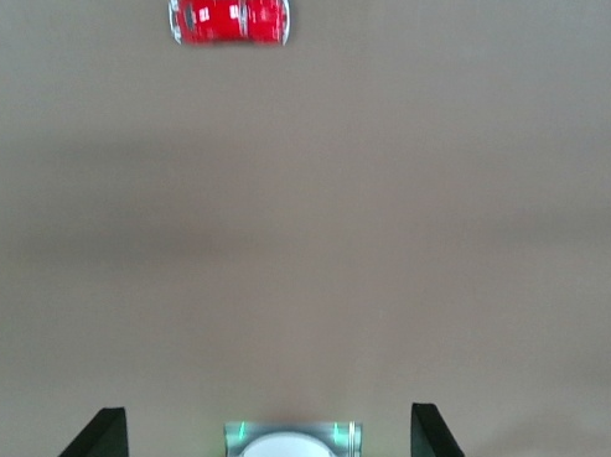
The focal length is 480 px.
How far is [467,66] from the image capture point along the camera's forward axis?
1.629ft

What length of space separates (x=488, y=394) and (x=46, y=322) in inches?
23.67

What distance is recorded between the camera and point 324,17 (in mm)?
481

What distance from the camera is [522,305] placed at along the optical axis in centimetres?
60.4

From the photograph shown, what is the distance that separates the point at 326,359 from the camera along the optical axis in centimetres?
63.8

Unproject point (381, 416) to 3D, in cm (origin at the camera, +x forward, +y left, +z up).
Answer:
(67.5, -10.7, -26.6)

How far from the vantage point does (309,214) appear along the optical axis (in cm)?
56.0

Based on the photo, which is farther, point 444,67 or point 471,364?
point 471,364

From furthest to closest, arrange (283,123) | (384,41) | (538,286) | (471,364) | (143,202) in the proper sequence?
(471,364), (538,286), (143,202), (283,123), (384,41)

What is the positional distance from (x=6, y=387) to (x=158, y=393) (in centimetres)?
21.1

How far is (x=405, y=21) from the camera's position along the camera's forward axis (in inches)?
18.95

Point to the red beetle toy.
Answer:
[231,17]

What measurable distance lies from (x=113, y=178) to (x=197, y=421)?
0.365 m

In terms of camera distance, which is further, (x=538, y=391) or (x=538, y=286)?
(x=538, y=391)

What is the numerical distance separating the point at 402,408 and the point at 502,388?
0.458 ft

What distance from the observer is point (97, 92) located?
1.669 feet

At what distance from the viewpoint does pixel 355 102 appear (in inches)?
20.14

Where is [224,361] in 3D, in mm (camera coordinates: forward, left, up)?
(639, 108, -177)
